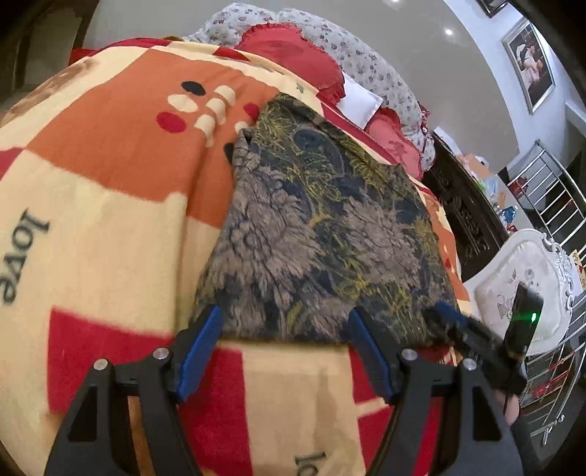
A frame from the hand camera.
more distant: the spot at pixel column 468, row 180 or the spot at pixel column 295, row 189 - the spot at pixel column 468, row 180
further back: the spot at pixel column 230, row 126 or the spot at pixel column 349, row 289 - the spot at pixel column 230, row 126
depth difference (the spot at pixel column 385, row 87 farther than the spot at pixel column 140, row 179) - 63.7 centimetres
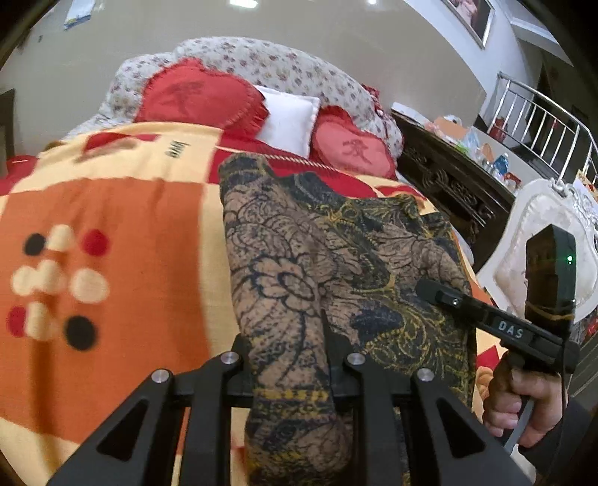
more distant: the spot at pixel column 392, row 243 or the spot at pixel column 165, row 126 - the spot at pixel column 165, row 126
further back: the spot at pixel column 450, row 269 or the spot at pixel column 470, row 190 - the spot at pixel column 470, row 190
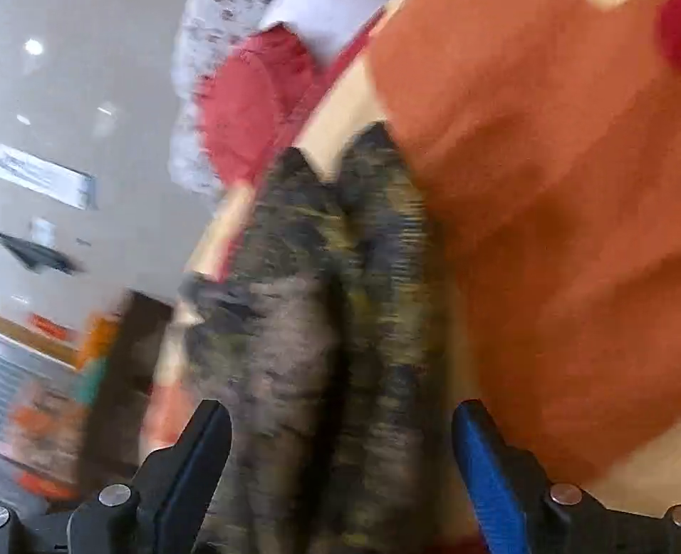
more distant: the spot at pixel column 592, row 28 or the spot at pixel column 11, row 235 - the spot at pixel column 11, row 235
further back: the spot at pixel column 639, row 241 or the spot at pixel column 115, row 390 - the spot at pixel column 115, row 390
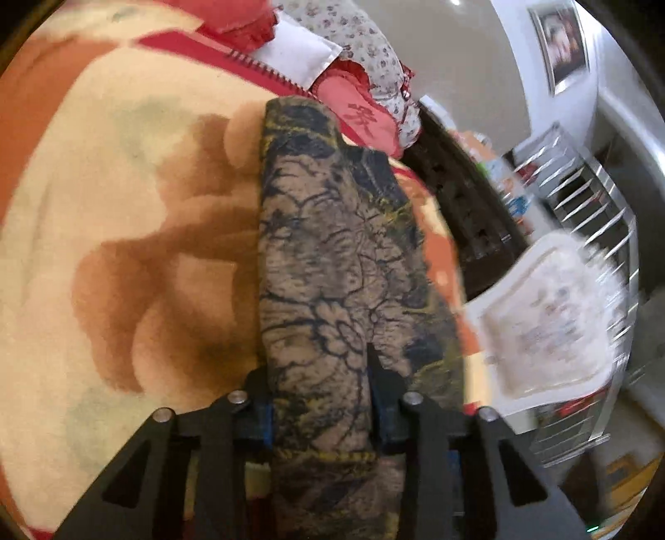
more distant: the spot at pixel column 244, row 404 or the spot at pixel column 422, row 474 - the spot at pixel column 244, row 404
further back: the spot at pixel column 485, row 121 or the spot at pixel column 145, row 121 - the spot at pixel column 485, row 121
